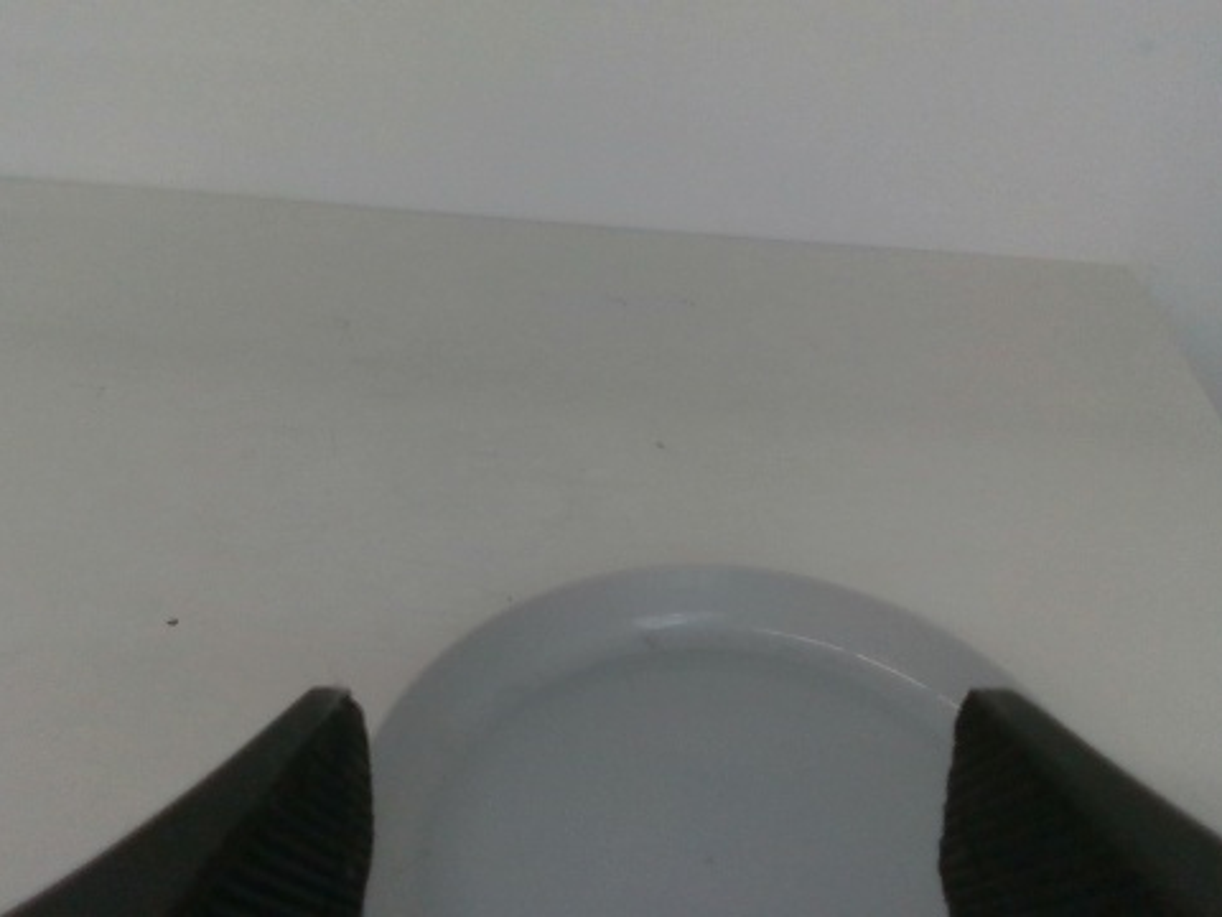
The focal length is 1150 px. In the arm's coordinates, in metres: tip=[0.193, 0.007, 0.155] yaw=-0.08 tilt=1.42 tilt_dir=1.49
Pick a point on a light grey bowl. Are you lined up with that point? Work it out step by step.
Light grey bowl: pixel (681, 739)
Going straight down, the gripper lands: below the image
Error right in the image ≈ 0.014 m
Error up in the image ≈ 0.148 m
Image right, in the arm's axes = (cos(yaw), sin(yaw)) = (cos(-0.08), sin(-0.08)) = (0.997, -0.080)
Image up, in the arm's axes = (-sin(yaw), cos(yaw)) = (0.080, 0.997)
Move = error right · image right + error up · image up = 0.014 · (0.997, -0.080) + 0.148 · (0.080, 0.997) = (0.026, 0.146) m
Target = tip + move = (0.193, 0.007) + (0.026, 0.146) = (0.219, 0.153) m
Length of the move = √(0.026² + 0.146²) = 0.148 m
Lined up (within 0.02 m)? 0.148 ≥ 0.02, so no
